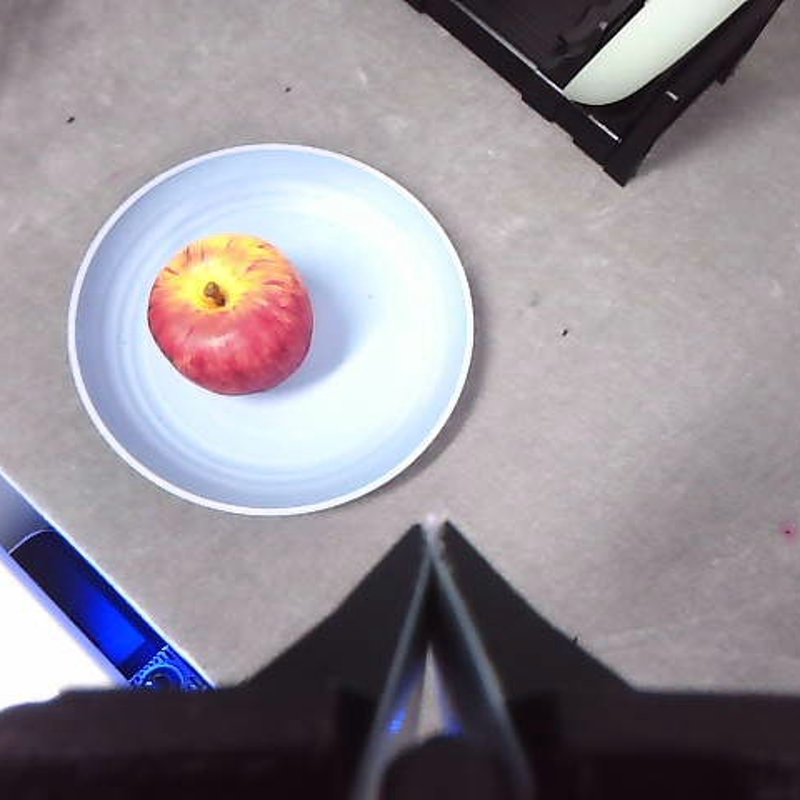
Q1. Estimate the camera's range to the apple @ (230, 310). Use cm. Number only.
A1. 32.9

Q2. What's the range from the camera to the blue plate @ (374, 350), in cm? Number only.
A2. 40.5

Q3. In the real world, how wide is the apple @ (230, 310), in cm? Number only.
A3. 7.4

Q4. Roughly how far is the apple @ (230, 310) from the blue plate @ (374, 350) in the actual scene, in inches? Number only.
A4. 3.8

